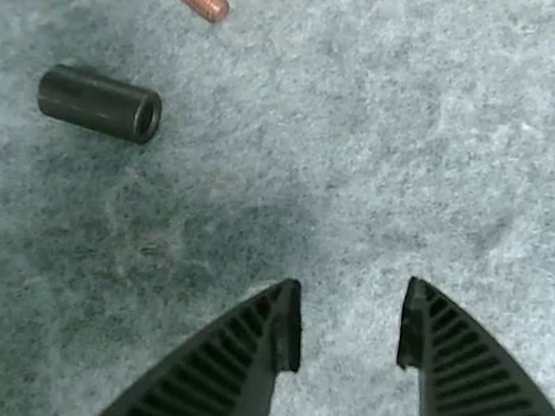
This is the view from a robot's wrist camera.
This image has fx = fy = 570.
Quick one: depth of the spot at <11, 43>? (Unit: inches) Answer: about 8.1 inches
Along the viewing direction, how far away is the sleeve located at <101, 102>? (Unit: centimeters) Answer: about 18.7 centimeters
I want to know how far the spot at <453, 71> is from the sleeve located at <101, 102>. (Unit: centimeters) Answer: about 11.6 centimeters
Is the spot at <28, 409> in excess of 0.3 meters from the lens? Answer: no
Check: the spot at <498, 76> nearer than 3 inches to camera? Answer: no
